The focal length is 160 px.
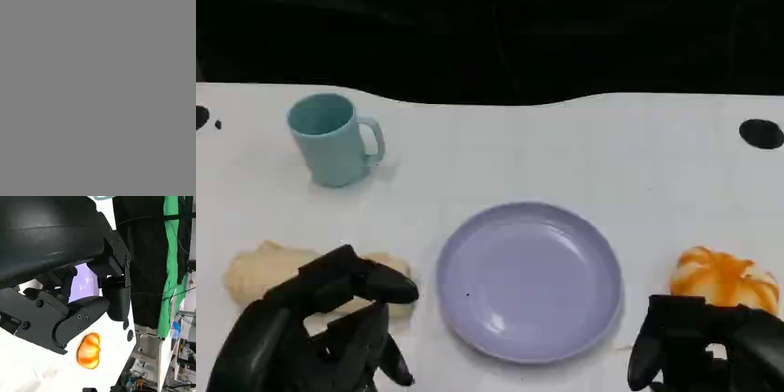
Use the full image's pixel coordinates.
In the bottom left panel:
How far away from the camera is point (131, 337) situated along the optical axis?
750 mm

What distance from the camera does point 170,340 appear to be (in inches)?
49.36

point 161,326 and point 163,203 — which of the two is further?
point 161,326

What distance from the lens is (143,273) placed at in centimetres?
94.7

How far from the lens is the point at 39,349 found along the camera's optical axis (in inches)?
13.35

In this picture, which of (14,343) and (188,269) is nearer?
(14,343)

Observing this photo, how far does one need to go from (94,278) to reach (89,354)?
0.21 metres

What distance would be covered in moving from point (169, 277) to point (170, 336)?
1.799 feet

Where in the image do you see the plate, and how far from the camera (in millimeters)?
[84,281], 444 millimeters

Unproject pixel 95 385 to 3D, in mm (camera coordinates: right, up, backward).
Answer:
(-10, -299, -522)

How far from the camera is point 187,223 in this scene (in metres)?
1.14

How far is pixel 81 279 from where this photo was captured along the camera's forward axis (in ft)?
1.42

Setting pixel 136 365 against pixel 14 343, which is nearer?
pixel 14 343

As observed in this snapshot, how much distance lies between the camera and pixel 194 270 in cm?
122.1

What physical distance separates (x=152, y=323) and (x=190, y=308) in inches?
46.54

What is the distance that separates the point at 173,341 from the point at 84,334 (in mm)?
1153

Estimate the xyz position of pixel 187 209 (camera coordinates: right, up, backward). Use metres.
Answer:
(0.627, 0.594, -1.084)

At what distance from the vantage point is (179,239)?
1001 mm
